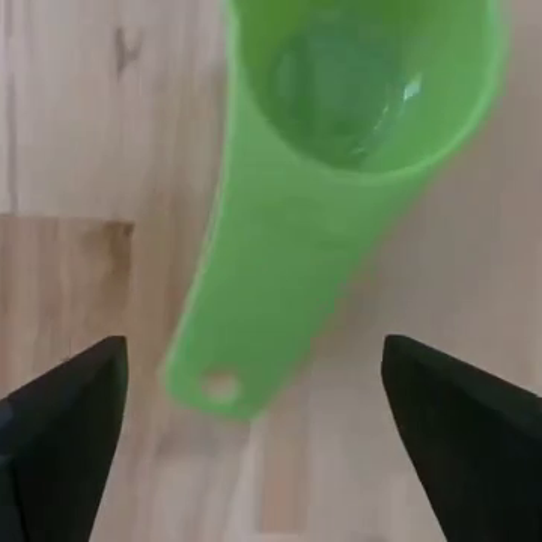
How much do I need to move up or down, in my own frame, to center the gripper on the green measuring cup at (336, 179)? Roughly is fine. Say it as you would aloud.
Up by four centimetres.

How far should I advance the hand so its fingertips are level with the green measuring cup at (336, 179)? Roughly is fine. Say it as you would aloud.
One centimetre.

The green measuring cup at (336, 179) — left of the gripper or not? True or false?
False.

